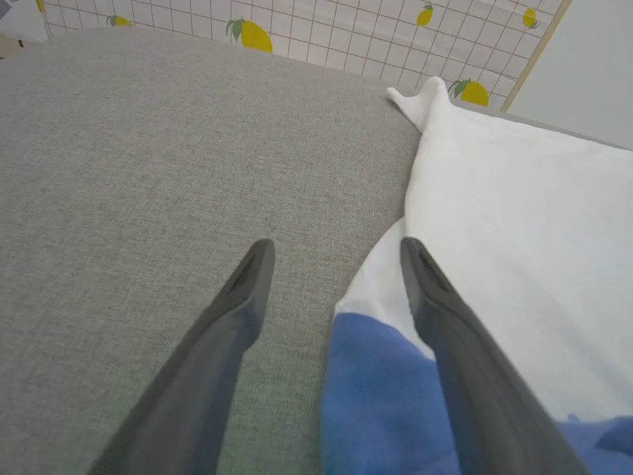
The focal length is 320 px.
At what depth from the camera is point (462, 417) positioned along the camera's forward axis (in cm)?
6.2

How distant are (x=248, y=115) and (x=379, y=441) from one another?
225 millimetres

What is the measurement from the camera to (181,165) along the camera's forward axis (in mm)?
199

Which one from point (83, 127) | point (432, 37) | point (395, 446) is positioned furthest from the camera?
point (432, 37)

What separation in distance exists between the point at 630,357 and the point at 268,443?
18.4 centimetres

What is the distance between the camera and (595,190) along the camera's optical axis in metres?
0.259

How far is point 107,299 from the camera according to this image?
0.459ft

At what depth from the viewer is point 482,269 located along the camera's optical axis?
17.5cm

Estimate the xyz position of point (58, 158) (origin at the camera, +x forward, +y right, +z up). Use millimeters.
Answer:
(189, -151, 46)

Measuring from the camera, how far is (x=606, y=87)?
0.910 m

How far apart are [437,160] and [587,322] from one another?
127 mm

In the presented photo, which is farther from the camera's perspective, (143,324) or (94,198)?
(94,198)

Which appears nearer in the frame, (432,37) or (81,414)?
(81,414)

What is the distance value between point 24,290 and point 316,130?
0.194 meters

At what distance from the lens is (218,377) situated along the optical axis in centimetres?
7.1

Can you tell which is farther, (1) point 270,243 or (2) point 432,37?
(2) point 432,37

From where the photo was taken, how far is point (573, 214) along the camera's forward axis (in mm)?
229

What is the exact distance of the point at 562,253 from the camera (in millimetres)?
197

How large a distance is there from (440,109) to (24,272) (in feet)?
0.946

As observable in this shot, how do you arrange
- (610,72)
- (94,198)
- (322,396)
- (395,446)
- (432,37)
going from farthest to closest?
(610,72)
(432,37)
(94,198)
(322,396)
(395,446)

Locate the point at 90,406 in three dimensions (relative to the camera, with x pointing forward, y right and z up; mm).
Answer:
(116, -80, -60)

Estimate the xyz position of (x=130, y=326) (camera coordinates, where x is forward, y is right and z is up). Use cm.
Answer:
(13.5, -7.6, -3.6)

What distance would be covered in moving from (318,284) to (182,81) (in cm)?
22.2
